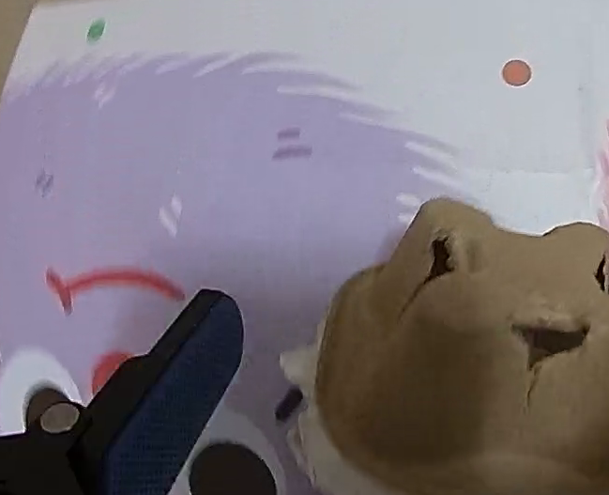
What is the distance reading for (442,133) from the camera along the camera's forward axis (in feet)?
0.744

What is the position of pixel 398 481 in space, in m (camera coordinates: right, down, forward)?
(0.019, 0.057, 0.133)

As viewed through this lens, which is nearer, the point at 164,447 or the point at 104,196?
the point at 164,447

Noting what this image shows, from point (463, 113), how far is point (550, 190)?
48 millimetres

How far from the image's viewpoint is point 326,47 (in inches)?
9.87

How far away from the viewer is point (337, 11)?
253 millimetres

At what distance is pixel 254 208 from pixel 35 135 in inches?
5.78

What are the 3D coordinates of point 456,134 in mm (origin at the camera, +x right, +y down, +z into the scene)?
(61, -45, 225)

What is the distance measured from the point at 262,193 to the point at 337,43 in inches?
2.96

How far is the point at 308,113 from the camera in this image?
0.247 m

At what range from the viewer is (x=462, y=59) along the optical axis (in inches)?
9.07

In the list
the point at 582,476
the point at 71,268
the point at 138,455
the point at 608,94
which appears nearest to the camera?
the point at 138,455

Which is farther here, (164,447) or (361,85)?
(361,85)

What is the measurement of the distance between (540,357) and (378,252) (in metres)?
0.104

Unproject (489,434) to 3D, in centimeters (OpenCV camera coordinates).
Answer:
(4.0, 4.5, 12.7)

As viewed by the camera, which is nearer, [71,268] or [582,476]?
[582,476]

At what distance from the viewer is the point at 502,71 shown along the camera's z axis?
0.224 metres

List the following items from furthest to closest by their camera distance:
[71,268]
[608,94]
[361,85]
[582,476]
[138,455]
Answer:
[71,268] → [361,85] → [608,94] → [582,476] → [138,455]

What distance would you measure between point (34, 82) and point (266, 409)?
0.223 metres

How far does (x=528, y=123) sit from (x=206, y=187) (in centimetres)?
14.1

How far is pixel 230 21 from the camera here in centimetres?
27.0

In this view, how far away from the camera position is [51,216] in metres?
0.281

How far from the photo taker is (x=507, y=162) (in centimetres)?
21.7
